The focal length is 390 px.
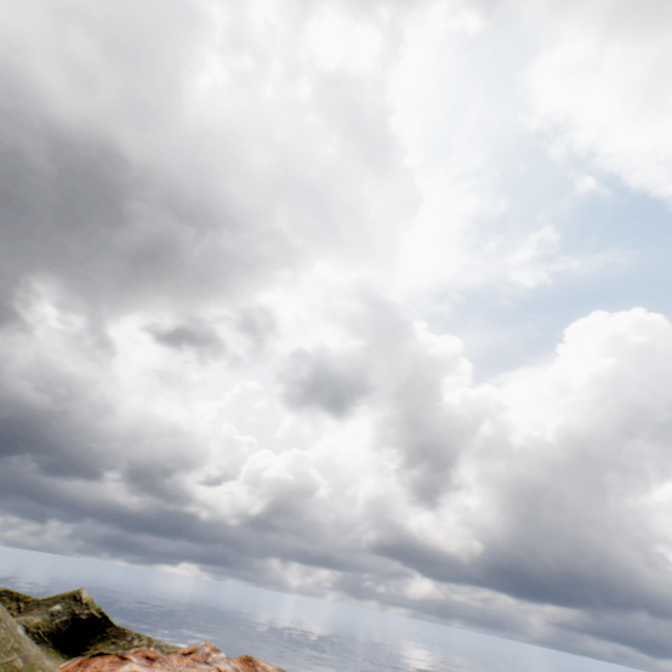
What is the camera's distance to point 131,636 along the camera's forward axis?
3606 cm

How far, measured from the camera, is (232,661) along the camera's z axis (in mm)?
31774

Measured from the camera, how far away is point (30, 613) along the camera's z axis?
35605 mm

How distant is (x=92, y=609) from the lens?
123 ft

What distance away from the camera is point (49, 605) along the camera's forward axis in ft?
119

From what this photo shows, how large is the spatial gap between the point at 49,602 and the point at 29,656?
2167 centimetres

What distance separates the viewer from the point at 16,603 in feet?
123

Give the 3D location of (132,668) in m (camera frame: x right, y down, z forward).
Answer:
(-12.75, 20.95, 23.47)

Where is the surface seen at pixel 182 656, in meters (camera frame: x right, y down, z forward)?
(-13.18, 27.62, 32.15)

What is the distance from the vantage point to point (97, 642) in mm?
34466

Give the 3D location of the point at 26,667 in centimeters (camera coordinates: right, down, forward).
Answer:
(-1647, 1769, 1988)

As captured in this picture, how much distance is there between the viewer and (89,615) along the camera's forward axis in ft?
120

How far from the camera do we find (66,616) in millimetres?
35441
